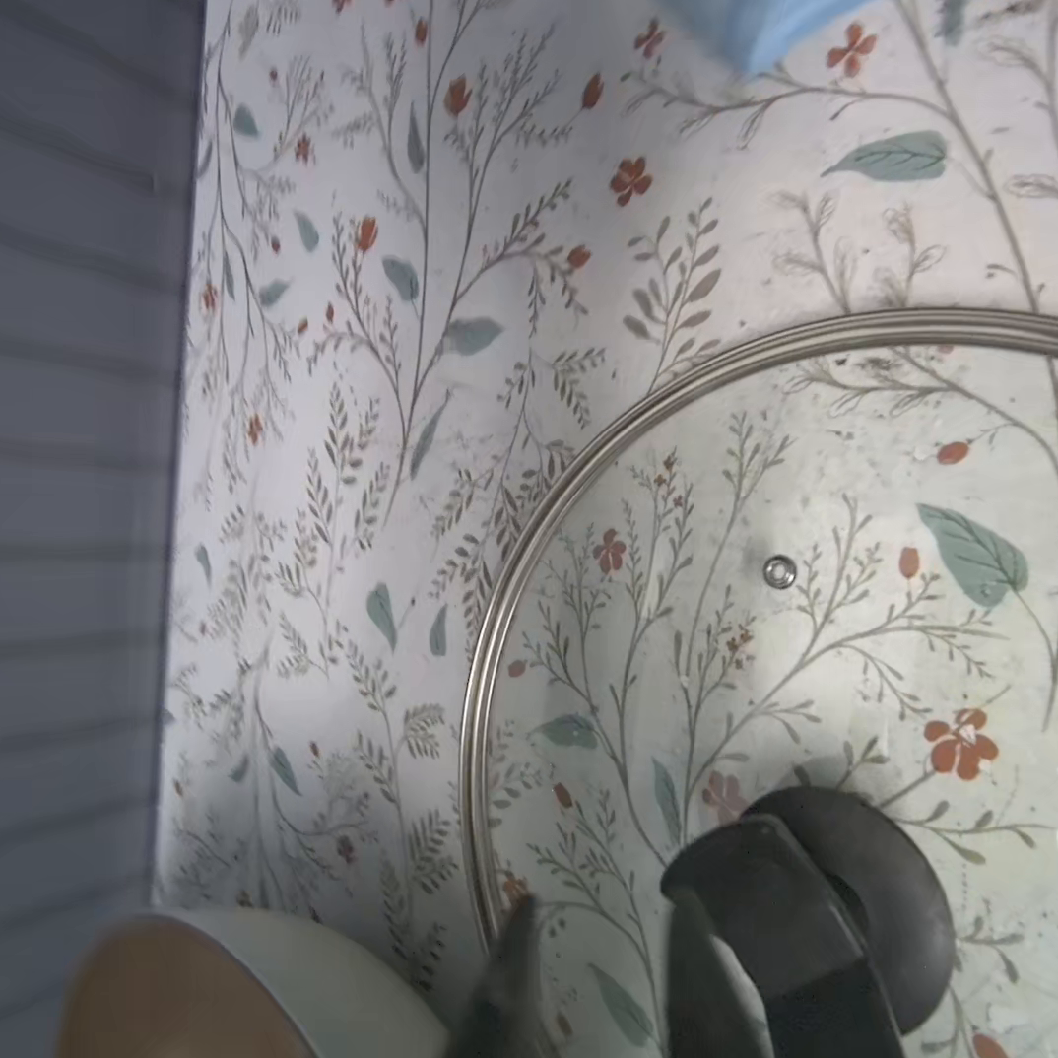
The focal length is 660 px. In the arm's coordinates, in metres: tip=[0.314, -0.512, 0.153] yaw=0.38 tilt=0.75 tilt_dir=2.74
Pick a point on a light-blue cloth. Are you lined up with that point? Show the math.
Light-blue cloth: at (766, 16)
Spot straight below the gripper: (835, 735)
Error right in the image ≈ -0.016 m
Error up in the image ≈ 0.216 m
Image right, in the arm's axes = (cos(yaw), sin(yaw)) = (cos(0.38), sin(0.38)) = (0.929, 0.371)
Image up, in the arm's axes = (-sin(yaw), cos(yaw)) = (-0.371, 0.929)
Move = error right * image right + error up * image up = -0.016 * (0.929, 0.371) + 0.216 * (-0.371, 0.929) = (-0.095, 0.195) m
New position = tip + move = (0.314, -0.512) + (-0.095, 0.195) = (0.219, -0.317) m
Length of the move = sqrt((-0.095)^2 + 0.195^2) = 0.217 m
Lined up (within 0.02 m)? 0.217 >= 0.02, so no
